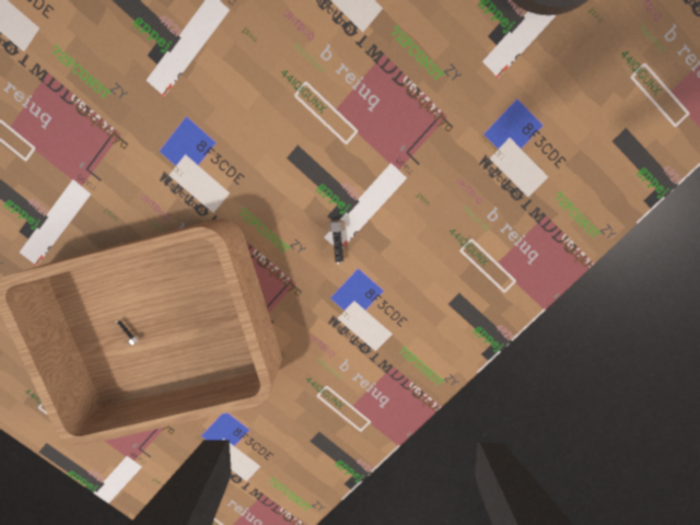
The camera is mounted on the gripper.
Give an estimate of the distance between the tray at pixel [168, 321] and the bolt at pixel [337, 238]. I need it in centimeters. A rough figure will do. ~16cm.
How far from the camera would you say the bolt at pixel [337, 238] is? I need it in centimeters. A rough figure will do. ~33cm.
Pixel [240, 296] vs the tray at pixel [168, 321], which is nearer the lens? Pixel [240, 296].
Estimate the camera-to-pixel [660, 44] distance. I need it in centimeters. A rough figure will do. ~31cm.
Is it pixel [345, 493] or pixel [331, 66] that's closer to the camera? Pixel [331, 66].
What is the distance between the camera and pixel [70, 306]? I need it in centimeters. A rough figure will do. ~35cm.
